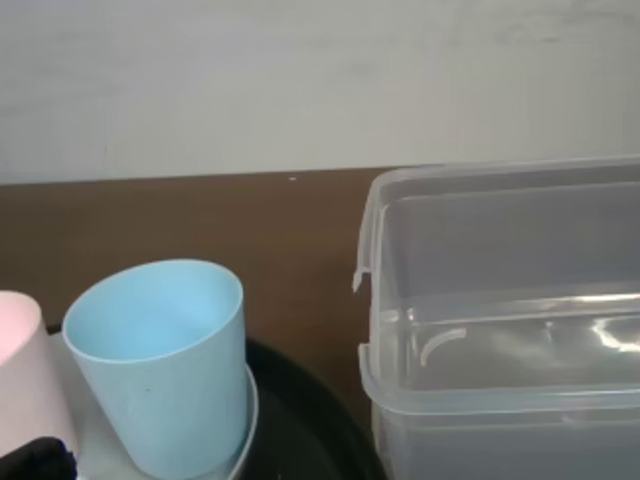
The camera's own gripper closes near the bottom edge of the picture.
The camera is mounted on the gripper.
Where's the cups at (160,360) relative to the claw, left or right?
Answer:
left
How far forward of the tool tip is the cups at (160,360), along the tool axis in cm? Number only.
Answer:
13.6
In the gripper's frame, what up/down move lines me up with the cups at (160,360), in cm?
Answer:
7.6 down
